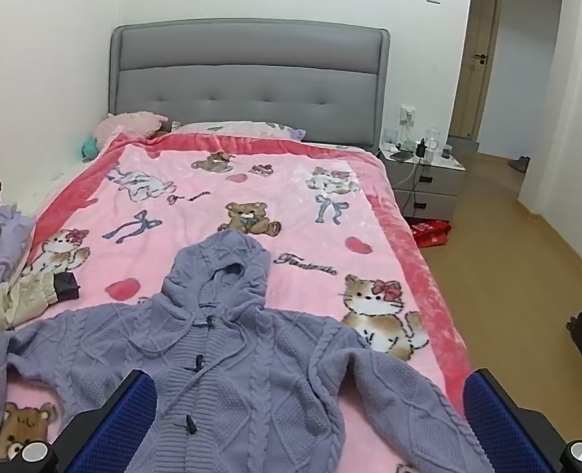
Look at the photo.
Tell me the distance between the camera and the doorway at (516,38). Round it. I'd say 3.1 metres.
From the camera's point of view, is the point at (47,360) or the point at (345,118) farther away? Farther: the point at (345,118)
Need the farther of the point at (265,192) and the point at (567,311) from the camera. Probably the point at (567,311).
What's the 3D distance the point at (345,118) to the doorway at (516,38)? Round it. They're about 2.8 metres apart.
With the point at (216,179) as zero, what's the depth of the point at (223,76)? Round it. The gap is 0.5 metres.
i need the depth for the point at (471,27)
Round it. I'd estimate 3.2 metres.
